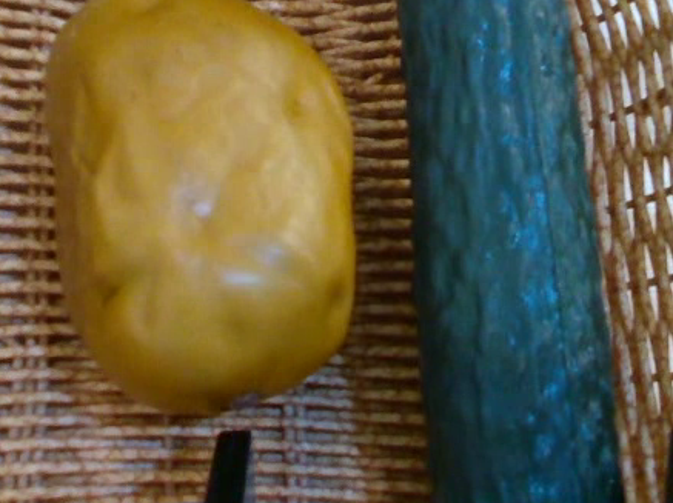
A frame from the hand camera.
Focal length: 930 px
<question>Estimate depth: the dark green cucumber at <505, 263>. Give it in centimetres.</question>
<answer>18.8 centimeters</answer>
<question>Give me the depth of the spot at pixel <73, 286>. Give it in centimetres.</question>
<answer>18.1 centimeters</answer>
<question>What's the distance to the spot at pixel <408, 336> from the camera position? Give it in centimetres.</question>
<answer>23.1 centimeters</answer>
<question>So how far away from us is the spot at pixel <570, 163> in this picture? Give it in centimetres.</question>
<answer>19.4 centimeters</answer>
<question>Guess how far the spot at pixel <93, 174> is from the lens. Give it in centimetres.</question>
<answer>17.4 centimeters</answer>
<question>What's the range from the camera to the spot at pixel <271, 256>? Give it in centimetres.</question>
<answer>17.5 centimeters</answer>
<question>I want to know how far the spot at pixel <108, 77> is from the camera. Give it in centimetres.</question>
<answer>18.1 centimeters</answer>
<question>Could you estimate how far the spot at pixel <254, 402> is from the camera? Give it in centimetres.</question>
<answer>18.8 centimeters</answer>
